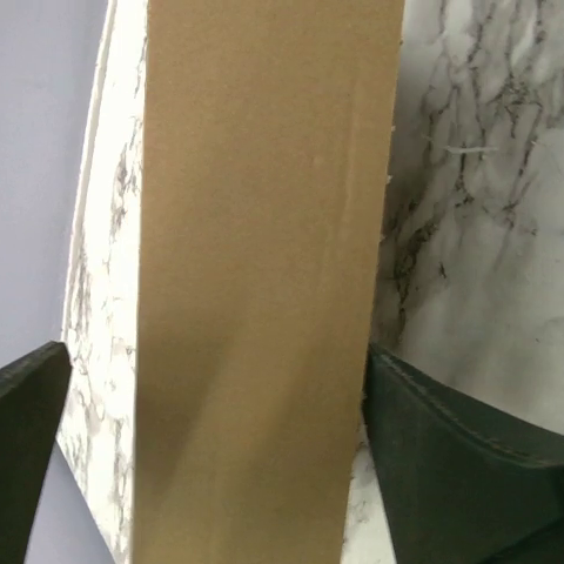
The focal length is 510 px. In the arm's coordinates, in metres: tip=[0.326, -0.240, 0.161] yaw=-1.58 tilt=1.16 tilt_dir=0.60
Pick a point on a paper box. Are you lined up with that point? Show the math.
Paper box: pixel (262, 295)
Going straight down, the gripper lands at: (211, 352)
Error right in the picture ~ 0.024 m
Error up in the picture ~ 0.017 m
Picture right, in the arm's axes = (cos(yaw), sin(yaw)) = (cos(-1.58), sin(-1.58)) = (-0.009, -1.000)
Picture up, in the arm's axes = (-sin(yaw), cos(yaw)) = (1.000, -0.009)
Move = error right * picture right + error up * picture up = 0.024 * (-0.009, -1.000) + 0.017 * (1.000, -0.009) = (0.017, -0.024) m
Target = tip + move = (0.326, -0.240) + (0.017, -0.024) = (0.343, -0.264) m
Length of the move = sqrt(0.017**2 + (-0.024)**2) = 0.029 m
Lined up (within 0.02 m)? 0.029 >= 0.02, so no
